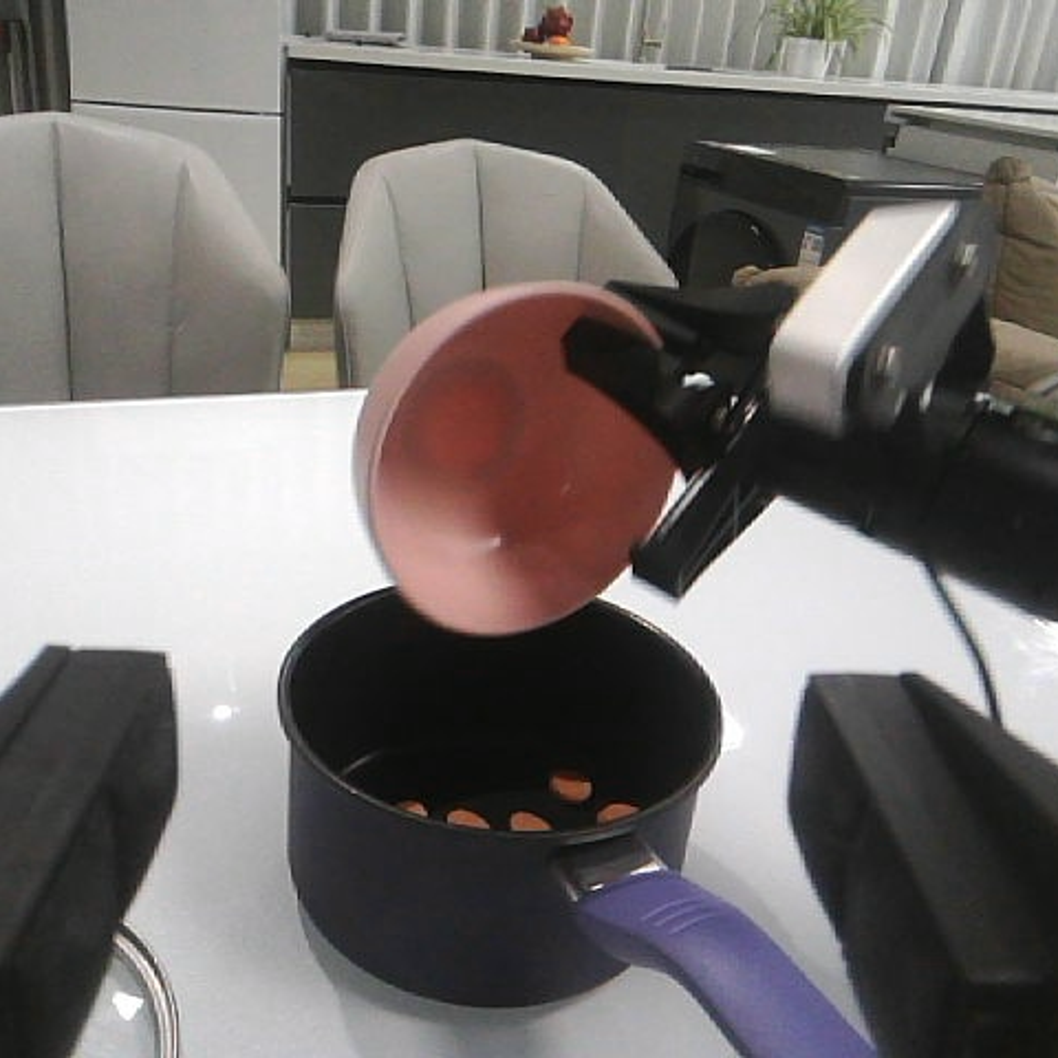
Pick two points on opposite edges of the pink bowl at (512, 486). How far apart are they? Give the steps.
Physical size ≈ 12.5 cm
Edge pixels: (494, 289), (531, 627)
Size in pixels = √((531 - 494)² + (627 - 289)²) = 340 px
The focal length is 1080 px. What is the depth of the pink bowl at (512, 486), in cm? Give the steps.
Depth = focal length · physical size / size in pixels = 1080 · 12.5 / 340 = 39.7 cm
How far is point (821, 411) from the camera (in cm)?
28.4
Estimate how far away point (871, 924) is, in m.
0.09
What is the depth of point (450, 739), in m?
0.52
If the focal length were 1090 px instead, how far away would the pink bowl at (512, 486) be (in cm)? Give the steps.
Depth = focal length · physical size / size in pixels = 1090 · 12.5 / 340 = 40.1 cm
